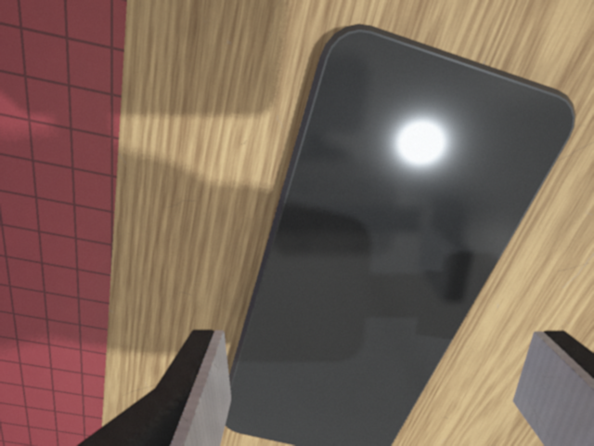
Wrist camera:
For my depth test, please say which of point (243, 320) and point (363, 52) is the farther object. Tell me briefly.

Point (243, 320).

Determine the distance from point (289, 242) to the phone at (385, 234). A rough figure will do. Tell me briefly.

Roughly 3 cm.

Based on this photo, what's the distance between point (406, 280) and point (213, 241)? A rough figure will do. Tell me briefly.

6 cm

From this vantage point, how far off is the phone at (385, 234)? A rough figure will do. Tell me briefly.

Looks like 9 cm.

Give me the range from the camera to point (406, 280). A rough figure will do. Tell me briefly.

Approximately 10 cm.

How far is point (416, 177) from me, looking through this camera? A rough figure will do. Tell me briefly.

Estimated at 9 cm.

